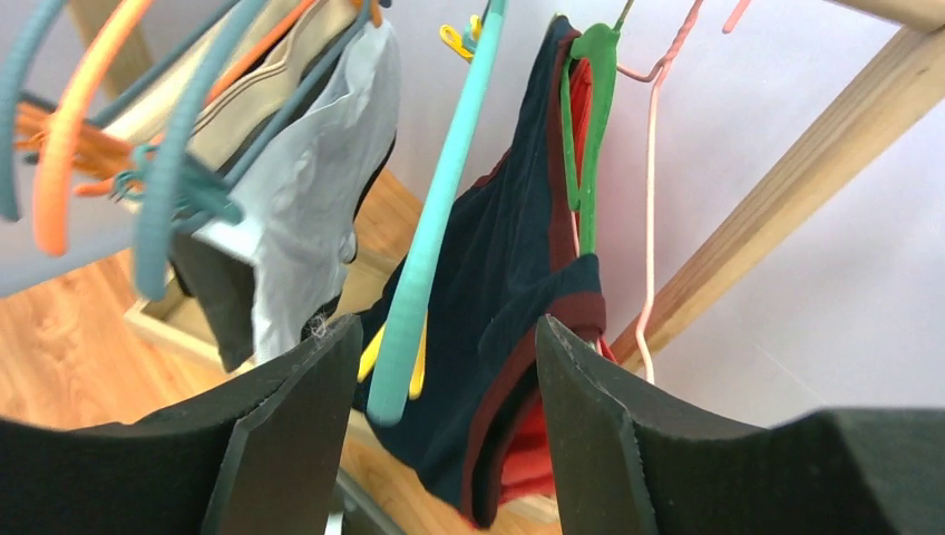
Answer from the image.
left or right from the fingertips to the black garment at pixel [513, 278]: right
TCP to the black garment at pixel [513, 278] along tool axis: 127 mm
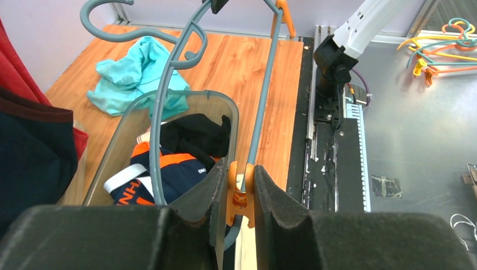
left or right from the fingertips to the black garment at pixel [193, 136]: left
TCP to the black garment at pixel [193, 136] along tool axis: 225 mm
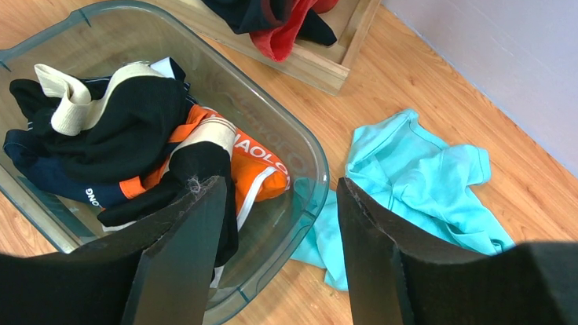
left or right from the fingertips to the teal cloth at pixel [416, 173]: right
TCP to the teal cloth along tool axis: 169 mm
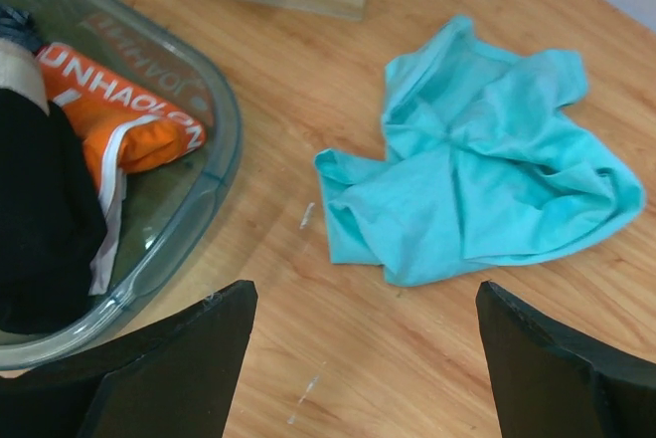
left or right from the fingertips to the beige waistband: left
TCP to the teal cloth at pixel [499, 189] along tool axis: 191 mm
